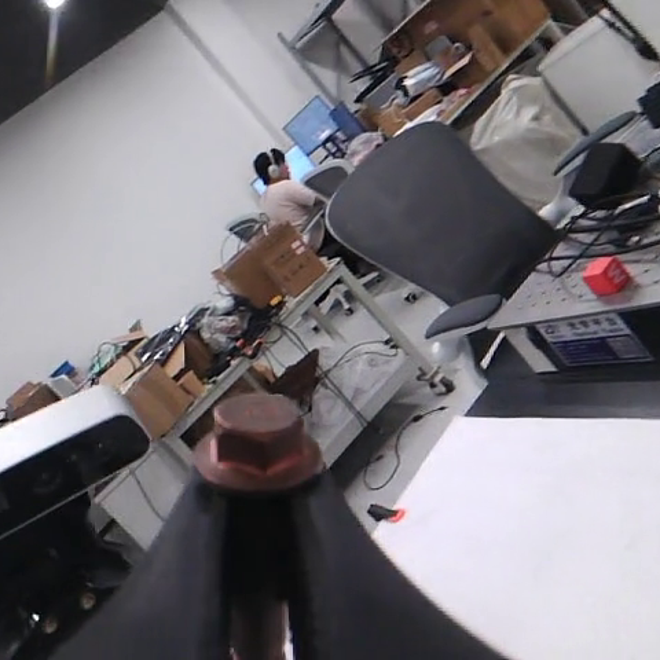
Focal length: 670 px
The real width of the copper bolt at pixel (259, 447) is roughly 0.02 m.
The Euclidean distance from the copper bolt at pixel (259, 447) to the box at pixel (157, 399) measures 2.30 m.
